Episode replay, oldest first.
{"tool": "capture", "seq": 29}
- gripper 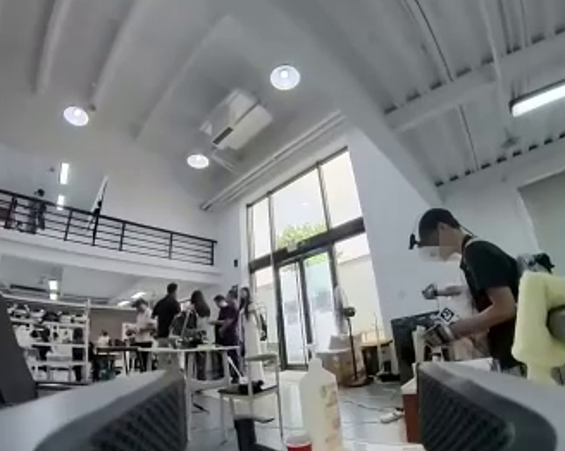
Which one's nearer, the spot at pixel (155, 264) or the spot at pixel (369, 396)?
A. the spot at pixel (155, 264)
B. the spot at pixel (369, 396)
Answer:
B.
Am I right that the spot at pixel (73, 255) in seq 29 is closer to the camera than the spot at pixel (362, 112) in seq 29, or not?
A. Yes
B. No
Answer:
B.
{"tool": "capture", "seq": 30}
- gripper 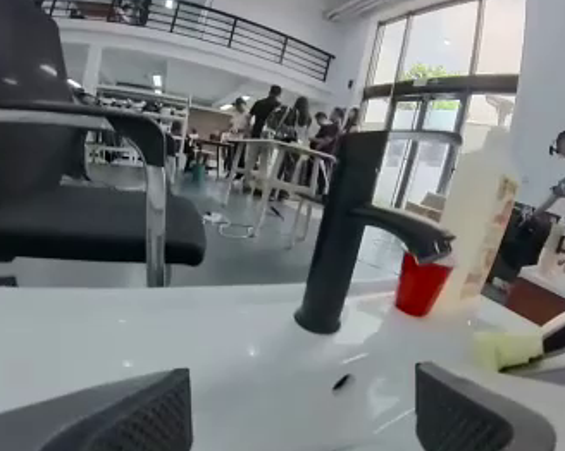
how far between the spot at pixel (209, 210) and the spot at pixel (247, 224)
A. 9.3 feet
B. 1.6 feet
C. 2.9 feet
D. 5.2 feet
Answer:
B.
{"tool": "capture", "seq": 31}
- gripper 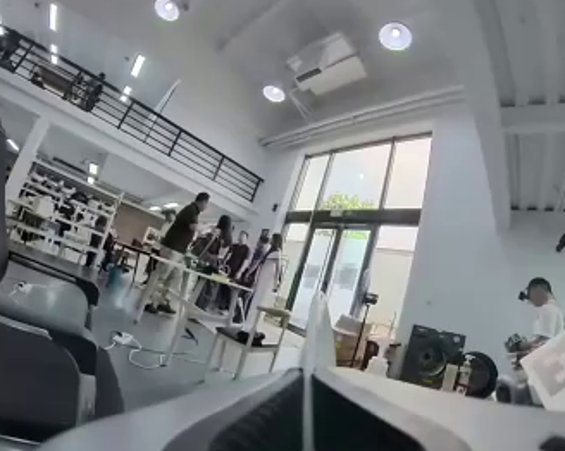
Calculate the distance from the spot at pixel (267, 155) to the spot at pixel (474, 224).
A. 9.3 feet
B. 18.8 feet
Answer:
B.
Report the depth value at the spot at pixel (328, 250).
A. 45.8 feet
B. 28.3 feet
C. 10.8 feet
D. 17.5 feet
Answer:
D.
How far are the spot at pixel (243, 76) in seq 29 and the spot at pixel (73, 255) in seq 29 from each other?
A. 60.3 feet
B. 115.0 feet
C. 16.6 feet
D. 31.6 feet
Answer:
C.
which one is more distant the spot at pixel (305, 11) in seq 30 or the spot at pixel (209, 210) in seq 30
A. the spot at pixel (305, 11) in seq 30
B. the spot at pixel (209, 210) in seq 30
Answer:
A.
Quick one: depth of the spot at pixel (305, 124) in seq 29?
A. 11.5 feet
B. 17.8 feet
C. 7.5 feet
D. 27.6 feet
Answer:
B.
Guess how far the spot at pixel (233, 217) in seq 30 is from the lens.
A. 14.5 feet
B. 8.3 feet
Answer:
B.
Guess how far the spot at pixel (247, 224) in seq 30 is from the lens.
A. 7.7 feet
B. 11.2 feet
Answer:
A.
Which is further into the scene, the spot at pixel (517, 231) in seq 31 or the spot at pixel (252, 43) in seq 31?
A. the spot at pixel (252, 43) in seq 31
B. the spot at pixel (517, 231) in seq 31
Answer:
A.
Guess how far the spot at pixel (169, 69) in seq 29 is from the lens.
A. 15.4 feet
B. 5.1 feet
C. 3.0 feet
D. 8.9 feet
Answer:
A.
